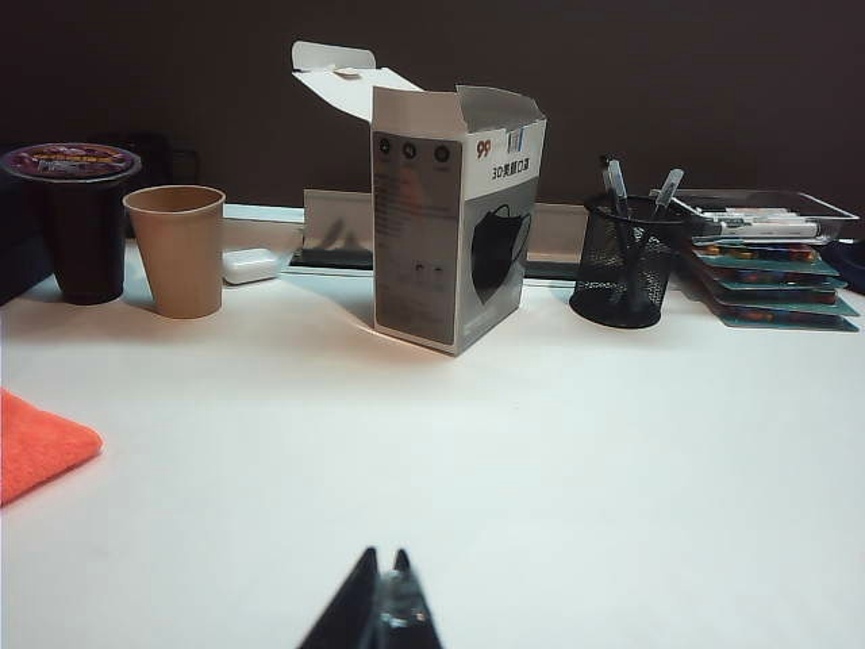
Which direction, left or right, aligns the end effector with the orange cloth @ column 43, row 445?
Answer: Left
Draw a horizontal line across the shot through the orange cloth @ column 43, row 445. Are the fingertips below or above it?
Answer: Below
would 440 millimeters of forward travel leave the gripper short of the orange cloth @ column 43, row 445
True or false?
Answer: False
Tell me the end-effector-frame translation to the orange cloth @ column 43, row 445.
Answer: Left 212 millimeters, then down 141 millimeters, then forward 197 millimeters
